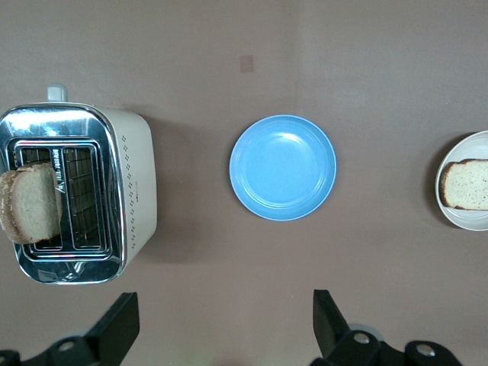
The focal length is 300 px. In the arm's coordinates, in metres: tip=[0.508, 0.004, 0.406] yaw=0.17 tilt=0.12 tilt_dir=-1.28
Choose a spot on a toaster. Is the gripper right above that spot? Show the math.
Toaster: at (133, 191)
Going straight down, the gripper lands at: (237, 176)
Offset right in the image ≈ -0.151 m
Offset up in the image ≈ 0.003 m
Image right, in the arm's axes = (cos(yaw), sin(yaw)) = (cos(0.17), sin(0.17)) = (0.986, 0.169)
Image up, in the arm's axes = (-sin(yaw), cos(yaw)) = (-0.169, 0.986)
Move = offset right · image right + offset up · image up = -0.151 · (0.986, 0.169) + 0.003 · (-0.169, 0.986) = (-0.149, -0.023) m
Goal = tip + move = (0.508, 0.004) + (-0.149, -0.023) = (0.359, -0.019) m
Length of the move = √((-0.149)² + (-0.023)²) = 0.151 m
Lined up (within 0.02 m)? 0.151 ≥ 0.02, so no
